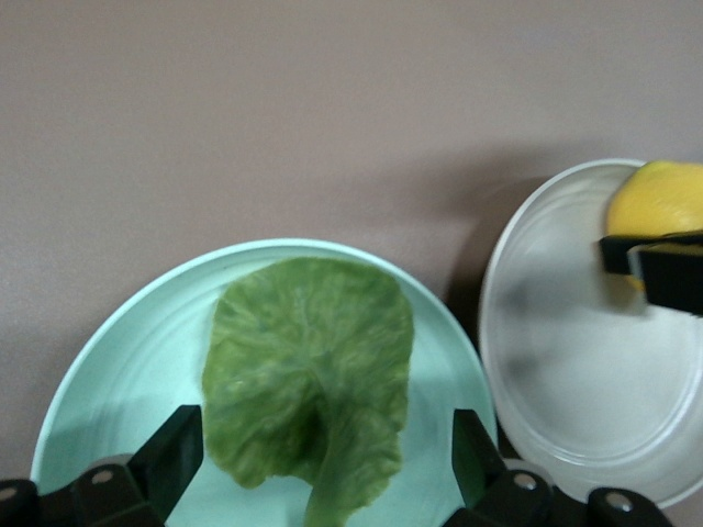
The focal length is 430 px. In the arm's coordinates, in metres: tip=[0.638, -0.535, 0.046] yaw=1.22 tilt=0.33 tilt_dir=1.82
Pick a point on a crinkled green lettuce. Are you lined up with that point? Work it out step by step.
Crinkled green lettuce: pixel (309, 374)
Going straight down, the gripper lands at: (310, 406)
Error right in the picture ≈ 0.000 m
Error up in the picture ≈ 0.015 m
Picture right, in the arm's axes = (cos(yaw), sin(yaw)) = (cos(1.22), sin(1.22)) = (0.344, 0.939)
Picture up, in the arm's axes = (-sin(yaw), cos(yaw)) = (-0.939, 0.344)
Move = error right * picture right + error up * picture up = 0.000 * (0.344, 0.939) + 0.015 * (-0.939, 0.344) = (-0.014, 0.005) m
New position = tip + move = (0.638, -0.535) + (-0.014, 0.005) = (0.624, -0.530) m
Distance to move = sqrt((-0.014)^2 + 0.005^2) = 0.015 m
Lined up (within 0.02 m)? 0.015 < 0.02, so yes
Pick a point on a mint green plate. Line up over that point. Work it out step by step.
Mint green plate: pixel (126, 323)
Going straight down, the gripper lands at: (310, 406)
Error right in the picture ≈ -0.080 m
Error up in the picture ≈ 0.041 m
Picture right, in the arm's axes = (cos(yaw), sin(yaw)) = (cos(1.22), sin(1.22)) = (0.344, 0.939)
Picture up, in the arm's axes = (-sin(yaw), cos(yaw)) = (-0.939, 0.344)
Move = error right * picture right + error up * picture up = -0.080 * (0.344, 0.939) + 0.041 * (-0.939, 0.344) = (-0.066, -0.061) m
New position = tip + move = (0.638, -0.535) + (-0.066, -0.061) = (0.572, -0.596) m
Distance to move = sqrt((-0.066)^2 + (-0.061)^2) = 0.090 m
Lined up before the move (within 0.02 m)? 0.090 >= 0.02, so no
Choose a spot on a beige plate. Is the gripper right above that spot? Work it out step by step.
Beige plate: pixel (571, 374)
Going straight down, the gripper lands at: (310, 406)
Error right in the picture ≈ 0.165 m
Error up in the picture ≈ 0.003 m
Picture right, in the arm's axes = (cos(yaw), sin(yaw)) = (cos(1.22), sin(1.22)) = (0.344, 0.939)
Picture up, in the arm's axes = (-sin(yaw), cos(yaw)) = (-0.939, 0.344)
Move = error right * picture right + error up * picture up = 0.165 * (0.344, 0.939) + 0.003 * (-0.939, 0.344) = (0.054, 0.156) m
New position = tip + move = (0.638, -0.535) + (0.054, 0.156) = (0.692, -0.379) m
Distance to move = sqrt(0.054^2 + 0.156^2) = 0.165 m
Lined up (within 0.02 m)? 0.165 >= 0.02, so no
